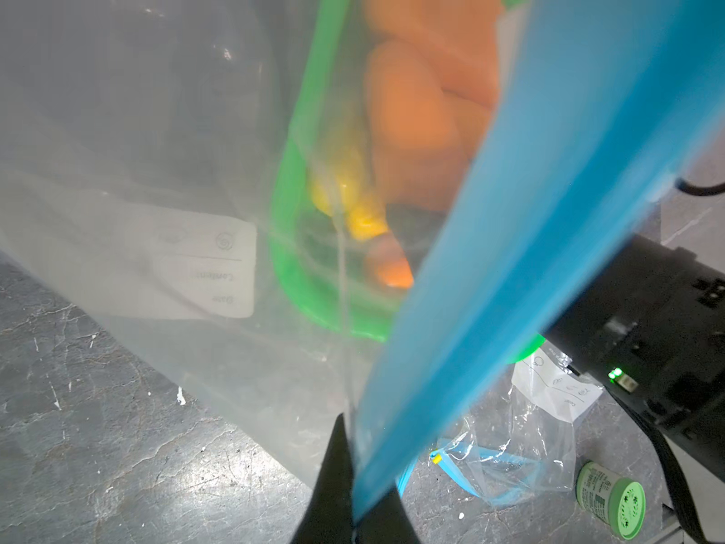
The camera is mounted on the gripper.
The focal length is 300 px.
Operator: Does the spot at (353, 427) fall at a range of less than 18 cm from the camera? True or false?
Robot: True.
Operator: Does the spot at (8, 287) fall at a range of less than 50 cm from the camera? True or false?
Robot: True.
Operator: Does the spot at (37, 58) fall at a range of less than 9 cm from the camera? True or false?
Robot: False.
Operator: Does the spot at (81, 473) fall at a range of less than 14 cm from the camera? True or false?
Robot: False.
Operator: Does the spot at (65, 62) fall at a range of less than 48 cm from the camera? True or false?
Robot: True.
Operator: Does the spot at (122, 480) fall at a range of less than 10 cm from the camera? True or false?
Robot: False.
